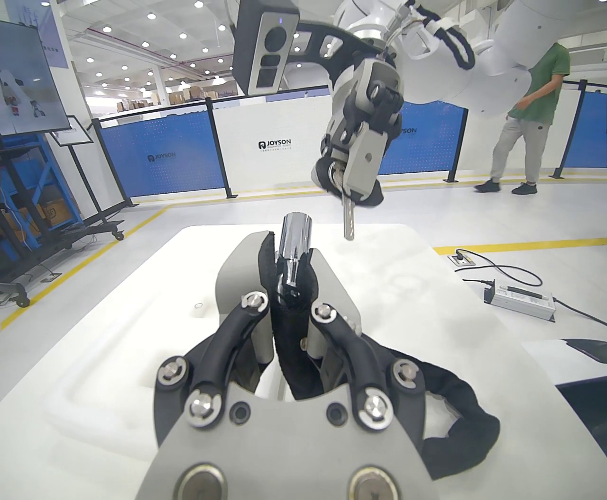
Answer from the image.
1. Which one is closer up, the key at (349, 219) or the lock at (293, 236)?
lock
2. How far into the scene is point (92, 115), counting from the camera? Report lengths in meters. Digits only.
2.823
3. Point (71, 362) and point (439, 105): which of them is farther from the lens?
point (439, 105)
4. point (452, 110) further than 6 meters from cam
no
